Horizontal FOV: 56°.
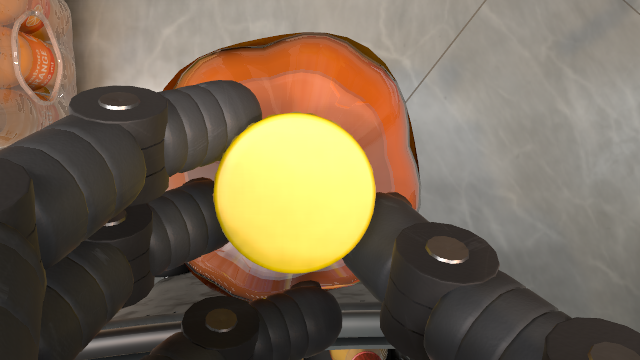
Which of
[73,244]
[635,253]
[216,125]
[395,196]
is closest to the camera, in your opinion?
[73,244]

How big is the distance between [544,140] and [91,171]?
79.5 cm

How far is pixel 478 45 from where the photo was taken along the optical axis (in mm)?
792

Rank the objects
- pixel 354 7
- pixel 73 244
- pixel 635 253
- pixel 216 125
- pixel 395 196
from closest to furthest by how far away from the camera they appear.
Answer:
1. pixel 73 244
2. pixel 216 125
3. pixel 395 196
4. pixel 354 7
5. pixel 635 253

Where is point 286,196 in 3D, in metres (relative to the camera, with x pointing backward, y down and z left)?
(-0.114, 0.003, 0.006)

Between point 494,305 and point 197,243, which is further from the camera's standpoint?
point 197,243

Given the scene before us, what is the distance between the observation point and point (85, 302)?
0.098 m

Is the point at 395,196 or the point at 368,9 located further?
the point at 368,9

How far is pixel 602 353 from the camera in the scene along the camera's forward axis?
3.57 inches

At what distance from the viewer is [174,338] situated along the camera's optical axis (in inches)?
4.73

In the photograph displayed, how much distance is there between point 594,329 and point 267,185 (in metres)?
0.060

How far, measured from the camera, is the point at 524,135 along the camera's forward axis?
80.6 centimetres

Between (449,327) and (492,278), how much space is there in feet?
0.041

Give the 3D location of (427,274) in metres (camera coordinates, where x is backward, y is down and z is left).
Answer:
(-0.105, 0.016, -0.019)

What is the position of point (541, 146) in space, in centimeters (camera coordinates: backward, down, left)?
(-80.8, -4.5, -29.6)

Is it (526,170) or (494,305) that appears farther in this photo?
(526,170)

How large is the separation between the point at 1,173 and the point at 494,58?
78.3 centimetres

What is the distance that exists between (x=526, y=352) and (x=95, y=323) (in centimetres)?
6.9

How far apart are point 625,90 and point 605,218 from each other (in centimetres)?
17.4

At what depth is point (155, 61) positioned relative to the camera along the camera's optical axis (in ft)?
2.518

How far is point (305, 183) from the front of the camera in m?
0.114

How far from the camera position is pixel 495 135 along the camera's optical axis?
2.635 ft

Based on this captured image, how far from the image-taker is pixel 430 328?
0.346ft
